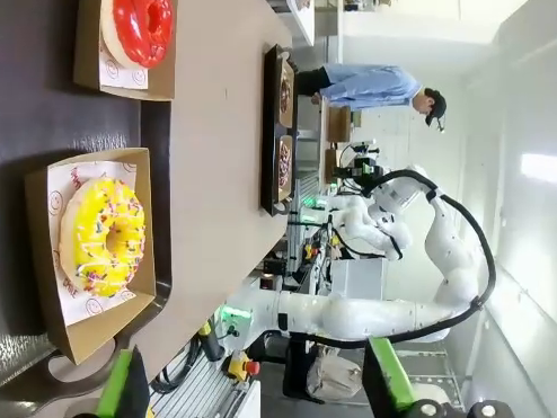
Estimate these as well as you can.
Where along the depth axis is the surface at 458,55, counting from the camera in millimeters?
The camera is 4227 mm from the surface at 458,55.
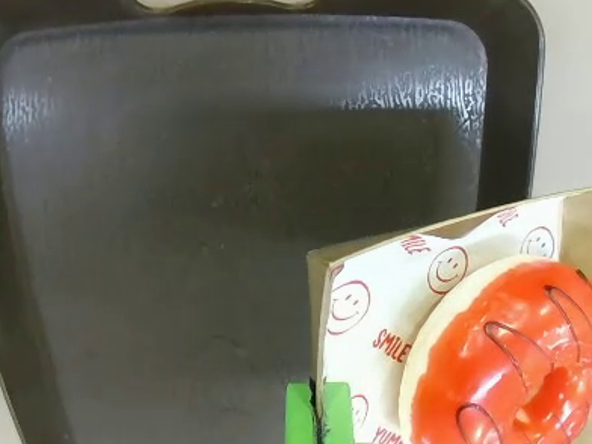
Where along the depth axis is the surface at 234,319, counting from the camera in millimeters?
The camera is 297 mm from the surface at 234,319.
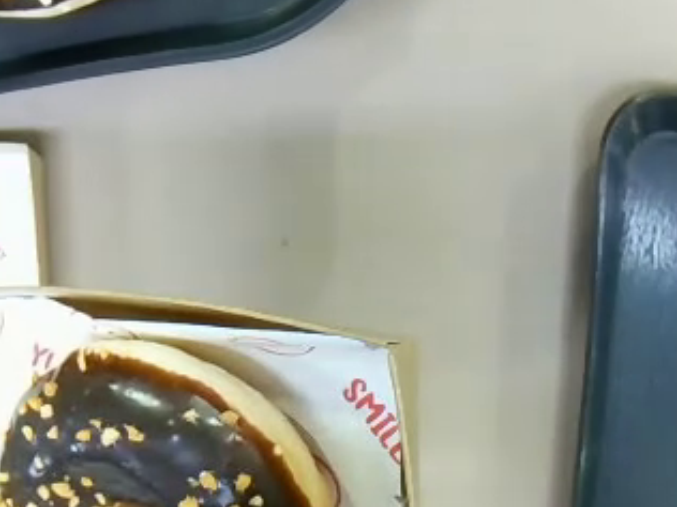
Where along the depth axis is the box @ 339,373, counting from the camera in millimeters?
The camera is 138 mm from the box @ 339,373.
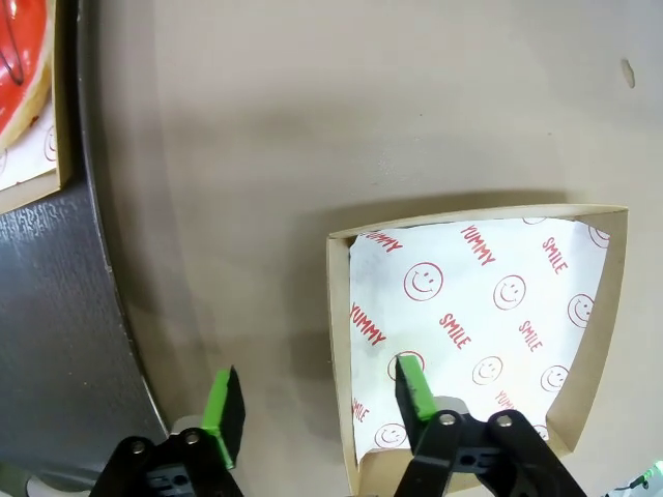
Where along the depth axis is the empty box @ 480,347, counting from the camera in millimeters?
The camera is 171 mm from the empty box @ 480,347.
